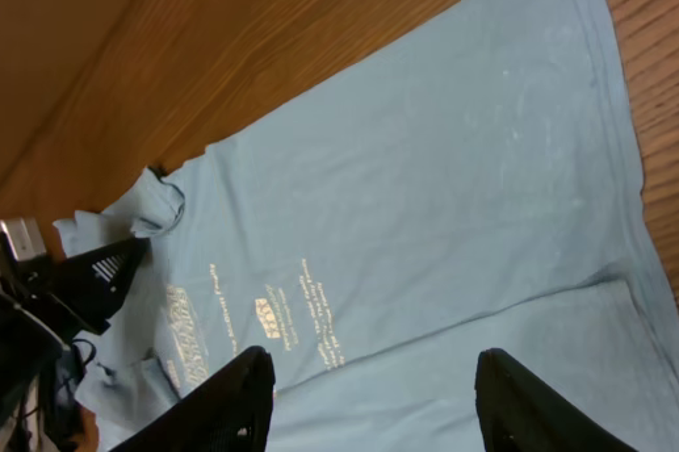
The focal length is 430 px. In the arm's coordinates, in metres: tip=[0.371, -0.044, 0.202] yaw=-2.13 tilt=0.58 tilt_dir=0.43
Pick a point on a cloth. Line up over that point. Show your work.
Cloth: pixel (401, 233)
Spot straight below the gripper: (528, 232)
Error right in the picture ≈ -0.093 m
Error up in the picture ≈ -0.008 m
Picture right, in the arm's axes = (cos(yaw), sin(yaw)) = (cos(-2.13), sin(-2.13)) = (-0.531, -0.848)
Picture up, in the arm's axes = (-sin(yaw), cos(yaw)) = (0.848, -0.531)
Move = error right · picture right + error up · picture up = -0.093 · (-0.531, -0.848) + (-0.008) · (0.848, -0.531) = (0.043, 0.083) m
Target = tip + move = (0.371, -0.044) + (0.043, 0.083) = (0.414, 0.039) m
Length of the move = √(0.043² + 0.083²) = 0.093 m
Lined up before moving (within 0.02 m)? 0.093 ≥ 0.02, so no
